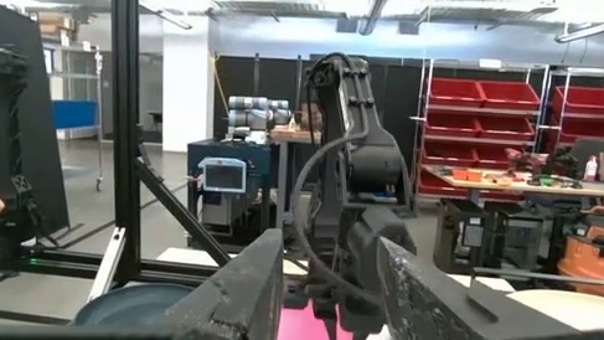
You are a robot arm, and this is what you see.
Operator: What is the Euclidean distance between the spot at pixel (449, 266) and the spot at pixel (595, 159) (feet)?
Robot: 4.5 feet.
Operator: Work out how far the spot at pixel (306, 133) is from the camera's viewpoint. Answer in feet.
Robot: 8.8 feet.
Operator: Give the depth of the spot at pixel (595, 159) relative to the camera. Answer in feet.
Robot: 9.6 feet.
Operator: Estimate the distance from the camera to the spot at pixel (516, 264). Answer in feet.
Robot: 8.7 feet.
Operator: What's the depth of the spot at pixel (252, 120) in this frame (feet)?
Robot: 8.8 feet.
